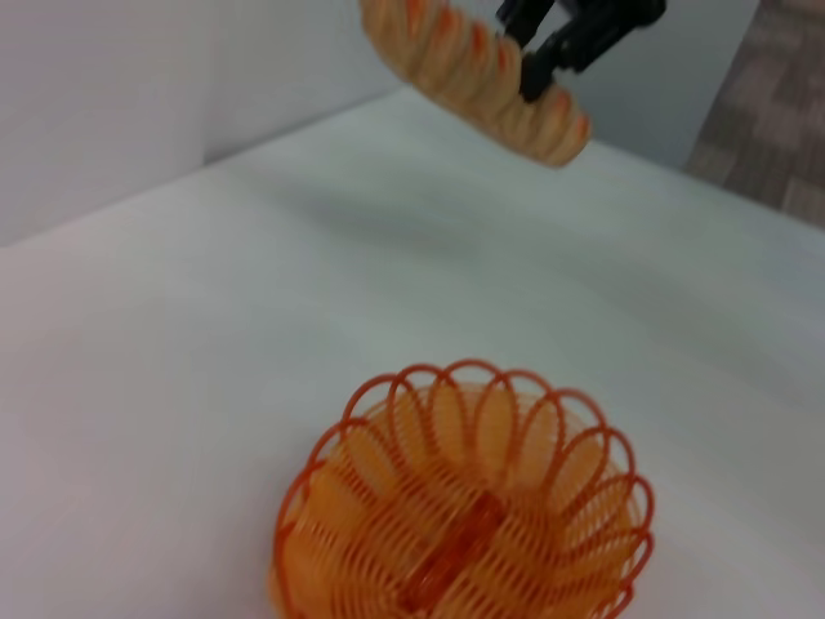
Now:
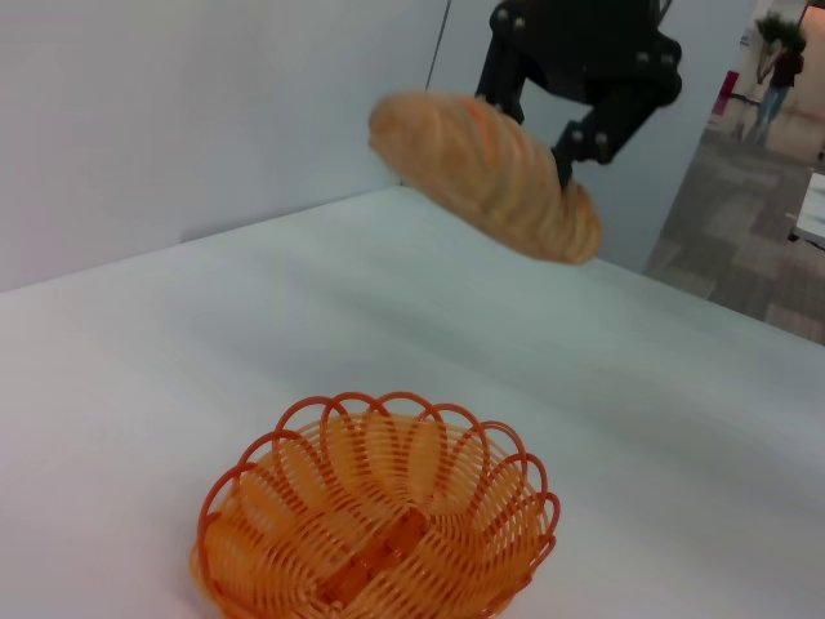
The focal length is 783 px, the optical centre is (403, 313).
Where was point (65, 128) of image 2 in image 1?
[73, 52]
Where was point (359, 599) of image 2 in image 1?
[442, 604]
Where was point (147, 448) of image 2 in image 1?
[198, 426]
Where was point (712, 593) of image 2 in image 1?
[798, 565]
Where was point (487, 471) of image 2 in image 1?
[563, 444]
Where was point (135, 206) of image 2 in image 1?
[154, 132]
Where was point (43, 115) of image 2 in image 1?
[48, 40]
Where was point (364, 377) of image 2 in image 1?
[414, 324]
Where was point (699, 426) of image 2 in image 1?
[766, 362]
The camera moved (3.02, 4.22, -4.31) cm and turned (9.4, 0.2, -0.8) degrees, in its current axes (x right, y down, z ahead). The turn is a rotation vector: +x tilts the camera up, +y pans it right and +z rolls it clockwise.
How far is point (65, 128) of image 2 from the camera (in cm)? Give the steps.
In image 1: (73, 52)
Lens distortion: small
Without the rotation = (73, 52) rotated by (-9.4, -0.2, 0.8) degrees = (86, 184)
Parallax in y = 184 - 128 = 56 px
Pixels from centre = 184 - 313 = -129 px
Depth = (focal length · move down - pixels from centre · move ahead) / parallax = (783 · 4.22 - (-129) · (-4.31)) / 56 = (3304.26 - 555.99) / 56 = 2748.27 / 56 = 49.1 cm
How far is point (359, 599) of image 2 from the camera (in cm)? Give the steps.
In image 1: (442, 604)
Lens distortion: small
Without the rotation = (442, 604) rotated by (-9.4, -0.2, 0.8) degrees = (437, 762)
Parallax in y = 762 - 599 = 163 px
Pixels from centre = 762 - 313 = 449 px
Depth = (focal length · move down - pixels from centre · move ahead) / parallax = (783 · 4.22 - 449 · (-4.31)) / 163 = (3304.26 - (-1935.19)) / 163 = 5239.45 / 163 = 32.1 cm
